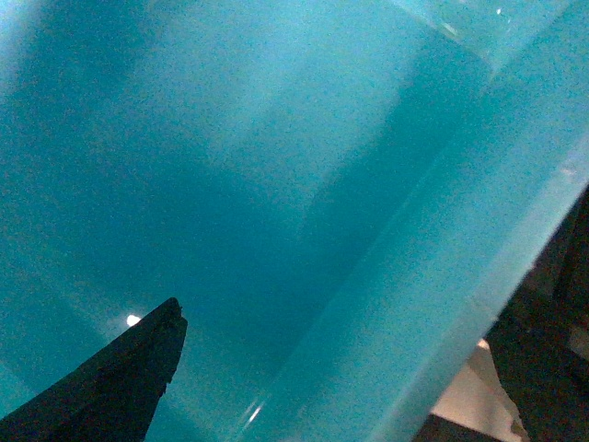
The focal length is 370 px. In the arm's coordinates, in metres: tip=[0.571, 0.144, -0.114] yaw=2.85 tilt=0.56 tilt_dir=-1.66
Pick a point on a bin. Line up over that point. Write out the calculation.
Bin: at (229, 185)
Where the gripper would land: (339, 286)
Gap right in the picture ≈ -0.048 m
Gap up in the picture ≈ 0.041 m
Picture right, in the arm's axes = (cos(yaw), sin(yaw)) = (cos(2.85), sin(2.85)) = (-0.958, 0.287)
Picture up, in the arm's axes = (-sin(yaw), cos(yaw)) = (-0.287, -0.958)
Move = gap right · picture right + gap up · picture up = -0.048 · (-0.958, 0.287) + 0.041 · (-0.287, -0.958) = (0.034, -0.053) m
Target = tip + move = (0.571, 0.144) + (0.034, -0.053) = (0.605, 0.091) m
Distance to move = √(0.034² + (-0.053)²) = 0.063 m
Lined up before the move (within 0.02 m)? 0.063 ≥ 0.02, so no
